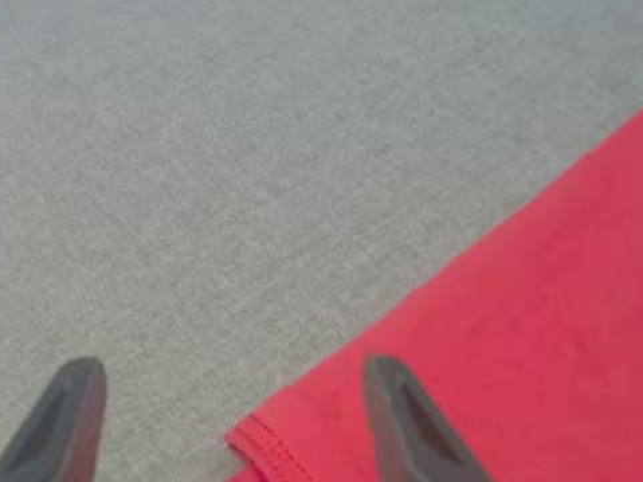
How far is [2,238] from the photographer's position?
21.5 centimetres

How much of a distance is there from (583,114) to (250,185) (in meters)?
0.106

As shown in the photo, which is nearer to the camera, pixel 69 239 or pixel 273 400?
pixel 273 400

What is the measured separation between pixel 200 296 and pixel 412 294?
0.061 metres

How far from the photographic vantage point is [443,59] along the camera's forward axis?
0.243 meters

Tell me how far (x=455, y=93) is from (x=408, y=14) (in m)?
0.048

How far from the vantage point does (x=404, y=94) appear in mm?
234

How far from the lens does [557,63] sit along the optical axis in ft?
0.773

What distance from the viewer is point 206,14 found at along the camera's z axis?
0.924ft

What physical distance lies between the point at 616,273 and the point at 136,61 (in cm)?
19.1

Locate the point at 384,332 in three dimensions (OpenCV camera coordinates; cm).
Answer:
(1.6, 2.4, 17.1)

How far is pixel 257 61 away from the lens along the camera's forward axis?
0.256 meters

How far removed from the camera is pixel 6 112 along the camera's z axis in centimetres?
26.0

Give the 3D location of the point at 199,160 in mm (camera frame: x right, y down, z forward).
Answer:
(-42, -27, 226)

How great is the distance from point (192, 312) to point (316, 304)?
36 mm

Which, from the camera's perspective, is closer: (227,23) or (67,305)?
(67,305)

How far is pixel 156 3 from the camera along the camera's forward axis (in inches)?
11.59

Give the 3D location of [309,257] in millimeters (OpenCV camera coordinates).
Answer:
(-4, 5, 198)

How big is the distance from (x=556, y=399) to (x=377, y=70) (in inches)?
5.22

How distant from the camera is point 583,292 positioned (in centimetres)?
17.6

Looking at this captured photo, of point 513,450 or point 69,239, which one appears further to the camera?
point 69,239

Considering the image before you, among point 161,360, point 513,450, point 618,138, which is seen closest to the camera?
point 513,450

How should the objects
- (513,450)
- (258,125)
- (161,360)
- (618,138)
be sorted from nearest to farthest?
1. (513,450)
2. (161,360)
3. (618,138)
4. (258,125)
